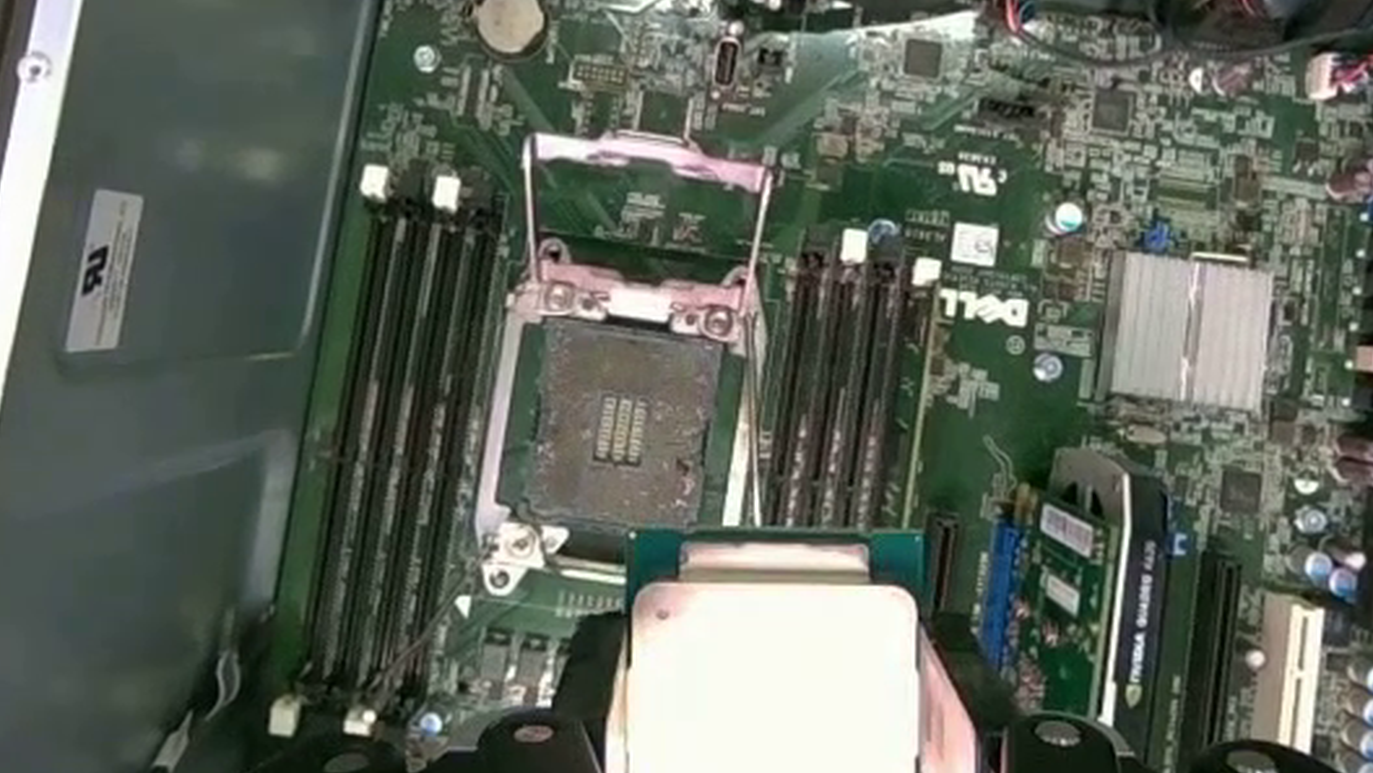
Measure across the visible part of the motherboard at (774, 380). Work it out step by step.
Actual span ≈ 30.4 cm
Edges: (327, 322), (1369, 457)
Apparent span = √((1369 - 327)² + (457 - 322)²) = 1051 px
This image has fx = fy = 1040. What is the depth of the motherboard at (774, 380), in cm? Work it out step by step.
Distance from the camera = focal length × actual span / apparent span = 1040 × 30.4 / 1051 = 30.1 cm
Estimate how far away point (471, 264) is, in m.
0.300
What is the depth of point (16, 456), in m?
0.174
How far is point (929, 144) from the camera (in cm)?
30.8
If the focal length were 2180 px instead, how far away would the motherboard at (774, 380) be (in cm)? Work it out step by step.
Distance from the camera = focal length × actual span / apparent span = 2180 × 30.4 / 1051 = 63.1 cm
